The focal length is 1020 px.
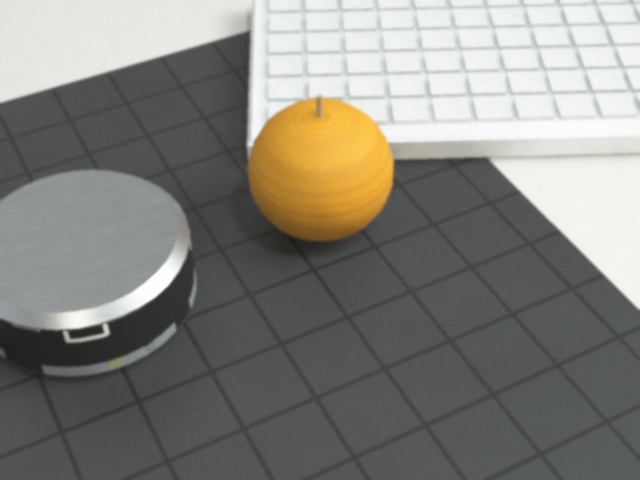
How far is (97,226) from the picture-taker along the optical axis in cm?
38.7

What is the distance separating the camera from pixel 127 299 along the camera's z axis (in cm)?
36.1

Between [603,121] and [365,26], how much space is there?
5.14 inches

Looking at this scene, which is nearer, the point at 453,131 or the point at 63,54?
the point at 453,131

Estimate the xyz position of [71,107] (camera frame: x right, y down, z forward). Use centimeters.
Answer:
(-12.2, -6.5, 49.9)

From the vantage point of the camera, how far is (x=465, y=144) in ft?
1.51

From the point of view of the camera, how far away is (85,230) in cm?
38.6

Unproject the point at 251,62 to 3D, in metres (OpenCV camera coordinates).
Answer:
(-0.034, -0.088, 0.503)

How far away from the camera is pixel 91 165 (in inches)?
18.40

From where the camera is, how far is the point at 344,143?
1.295ft

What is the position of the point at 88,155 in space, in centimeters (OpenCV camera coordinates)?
(-10.7, -3.9, 47.2)

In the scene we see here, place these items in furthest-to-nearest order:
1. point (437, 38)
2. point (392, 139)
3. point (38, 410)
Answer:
point (437, 38)
point (392, 139)
point (38, 410)

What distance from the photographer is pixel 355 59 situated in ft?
1.63

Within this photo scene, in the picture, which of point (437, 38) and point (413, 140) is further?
point (437, 38)

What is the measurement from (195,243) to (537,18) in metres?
0.22

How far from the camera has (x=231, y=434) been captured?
36.1cm

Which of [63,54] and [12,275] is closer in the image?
[12,275]

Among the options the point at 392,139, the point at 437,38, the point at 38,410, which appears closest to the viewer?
the point at 38,410

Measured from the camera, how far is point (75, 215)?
0.39 m

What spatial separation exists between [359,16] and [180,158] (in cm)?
12.7

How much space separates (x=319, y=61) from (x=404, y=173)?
0.08m

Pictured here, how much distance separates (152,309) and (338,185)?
0.09 m

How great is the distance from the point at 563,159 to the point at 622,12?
0.11 meters
